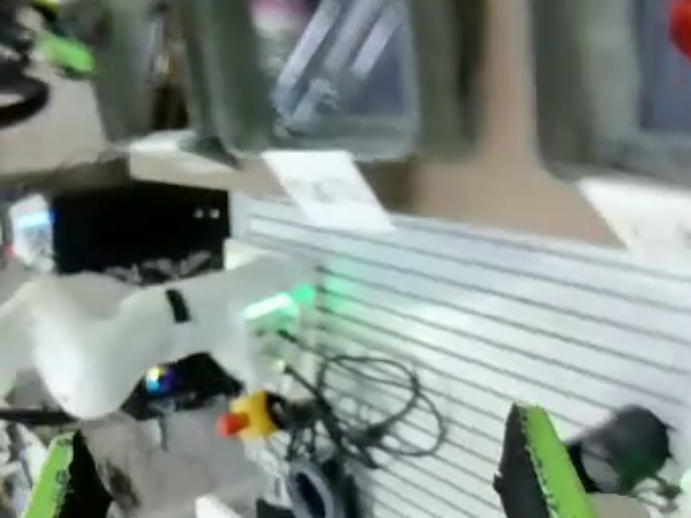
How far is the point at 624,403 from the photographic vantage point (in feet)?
2.324

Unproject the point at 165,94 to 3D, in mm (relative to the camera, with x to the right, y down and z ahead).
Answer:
(-249, -232, 997)

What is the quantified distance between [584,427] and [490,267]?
0.208 m

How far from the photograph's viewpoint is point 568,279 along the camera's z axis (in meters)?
0.745

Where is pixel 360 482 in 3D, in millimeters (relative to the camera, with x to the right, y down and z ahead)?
(26, 336, 1080)

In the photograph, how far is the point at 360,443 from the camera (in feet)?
3.471

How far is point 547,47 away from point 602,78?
56mm

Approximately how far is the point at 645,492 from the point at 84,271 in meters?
1.709

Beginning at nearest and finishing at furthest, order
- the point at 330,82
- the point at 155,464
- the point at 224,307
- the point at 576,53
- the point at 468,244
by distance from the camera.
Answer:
the point at 576,53 → the point at 330,82 → the point at 468,244 → the point at 224,307 → the point at 155,464

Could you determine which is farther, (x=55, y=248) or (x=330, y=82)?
(x=55, y=248)

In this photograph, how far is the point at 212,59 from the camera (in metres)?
0.754

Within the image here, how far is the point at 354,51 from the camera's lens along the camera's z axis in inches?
28.43

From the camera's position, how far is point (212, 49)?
750 mm

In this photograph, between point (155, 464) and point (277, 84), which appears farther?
point (155, 464)

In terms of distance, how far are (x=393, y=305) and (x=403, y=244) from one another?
85mm

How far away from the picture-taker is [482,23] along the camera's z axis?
600mm

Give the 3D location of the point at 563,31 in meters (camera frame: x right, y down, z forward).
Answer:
(0.156, -0.159, 0.490)

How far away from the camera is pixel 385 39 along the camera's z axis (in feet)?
2.258

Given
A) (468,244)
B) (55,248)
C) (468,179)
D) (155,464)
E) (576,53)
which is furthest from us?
(155,464)

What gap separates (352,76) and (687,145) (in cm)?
36.2

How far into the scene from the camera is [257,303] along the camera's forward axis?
1.099 meters

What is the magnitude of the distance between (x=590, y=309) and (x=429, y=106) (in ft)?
0.959

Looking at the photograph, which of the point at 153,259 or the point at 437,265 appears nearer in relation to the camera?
the point at 437,265
